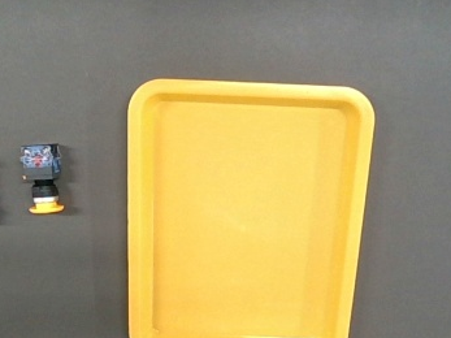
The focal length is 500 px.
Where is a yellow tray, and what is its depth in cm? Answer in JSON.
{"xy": [248, 172], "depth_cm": 58.2}
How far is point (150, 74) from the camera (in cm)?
56.1
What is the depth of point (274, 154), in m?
0.58
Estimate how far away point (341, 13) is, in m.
0.54
